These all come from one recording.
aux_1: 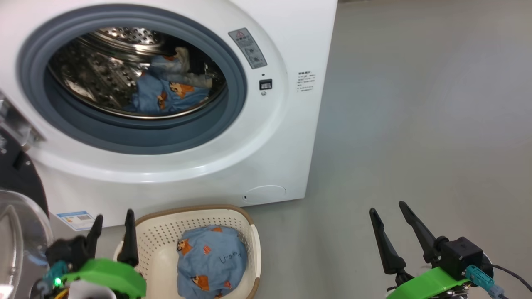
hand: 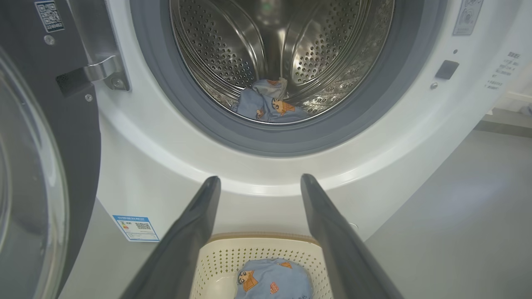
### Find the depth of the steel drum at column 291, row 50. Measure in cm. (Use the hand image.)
55 centimeters

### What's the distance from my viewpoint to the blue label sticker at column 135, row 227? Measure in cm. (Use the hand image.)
40 centimeters

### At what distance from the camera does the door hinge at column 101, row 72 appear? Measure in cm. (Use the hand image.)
20 centimeters

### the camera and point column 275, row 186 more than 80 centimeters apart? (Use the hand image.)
no

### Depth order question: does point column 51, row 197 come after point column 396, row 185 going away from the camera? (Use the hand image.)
no

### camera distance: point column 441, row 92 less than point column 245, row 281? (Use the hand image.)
yes

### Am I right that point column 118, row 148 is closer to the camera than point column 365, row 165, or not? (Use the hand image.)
yes

